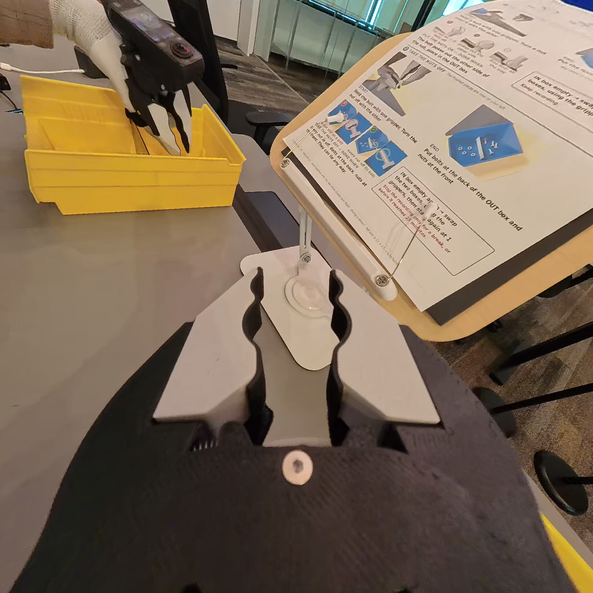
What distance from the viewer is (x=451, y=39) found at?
0.283 meters

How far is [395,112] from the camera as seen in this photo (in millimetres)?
283

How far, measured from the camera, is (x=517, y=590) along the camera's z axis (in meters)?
0.036

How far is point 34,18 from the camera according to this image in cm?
28.9

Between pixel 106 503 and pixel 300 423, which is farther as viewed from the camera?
pixel 300 423

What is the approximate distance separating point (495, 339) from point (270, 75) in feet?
14.848

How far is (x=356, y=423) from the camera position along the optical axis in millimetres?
70

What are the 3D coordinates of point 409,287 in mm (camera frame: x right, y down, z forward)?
(104, -8, 230)

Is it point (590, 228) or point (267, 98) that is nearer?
point (590, 228)

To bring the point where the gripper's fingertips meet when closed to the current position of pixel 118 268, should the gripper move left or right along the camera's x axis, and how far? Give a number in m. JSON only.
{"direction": "left", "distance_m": 0.252}

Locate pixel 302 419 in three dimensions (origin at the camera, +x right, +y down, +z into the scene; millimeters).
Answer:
(7, 151, 306)

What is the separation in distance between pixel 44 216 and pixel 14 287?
13.1 centimetres

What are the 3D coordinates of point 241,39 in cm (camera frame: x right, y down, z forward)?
(-88.4, -415.3, 401.3)

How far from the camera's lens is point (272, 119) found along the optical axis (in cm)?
112.4

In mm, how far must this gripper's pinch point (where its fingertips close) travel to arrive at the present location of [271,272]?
282

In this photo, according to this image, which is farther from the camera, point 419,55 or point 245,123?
point 245,123

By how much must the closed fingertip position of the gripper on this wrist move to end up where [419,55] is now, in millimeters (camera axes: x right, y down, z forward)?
(143, -266, 137)

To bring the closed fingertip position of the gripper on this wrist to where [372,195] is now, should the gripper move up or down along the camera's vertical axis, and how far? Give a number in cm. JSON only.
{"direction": "up", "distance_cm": 9.5}

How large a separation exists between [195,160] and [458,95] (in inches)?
13.96

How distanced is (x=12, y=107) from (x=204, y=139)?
425 mm

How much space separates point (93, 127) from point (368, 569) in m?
0.666

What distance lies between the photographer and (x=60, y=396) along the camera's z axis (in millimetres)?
249

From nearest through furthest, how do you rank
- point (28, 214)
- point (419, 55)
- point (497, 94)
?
point (497, 94) → point (419, 55) → point (28, 214)

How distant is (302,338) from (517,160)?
0.303 meters

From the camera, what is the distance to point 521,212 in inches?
8.44

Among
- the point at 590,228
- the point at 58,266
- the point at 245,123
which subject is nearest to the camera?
the point at 590,228

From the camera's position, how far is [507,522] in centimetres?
4.6
